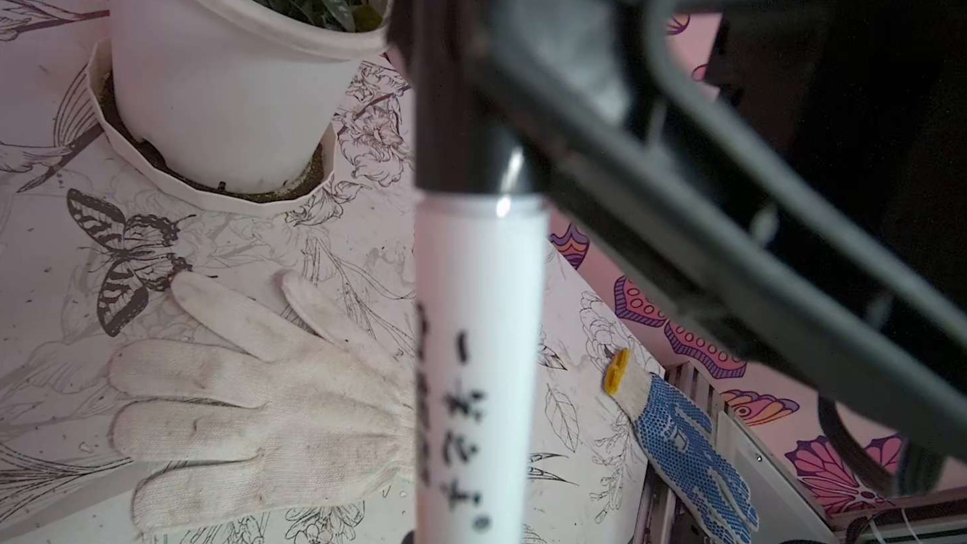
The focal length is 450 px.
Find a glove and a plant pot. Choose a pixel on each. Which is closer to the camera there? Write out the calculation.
Glove: at (304, 436), depth ≈ 27.0 cm
Plant pot: at (232, 77), depth ≈ 24.1 cm
Comparison: 24.1 < 27.0
Closer: plant pot
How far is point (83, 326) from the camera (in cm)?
23.7
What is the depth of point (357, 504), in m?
0.274
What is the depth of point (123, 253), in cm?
26.4
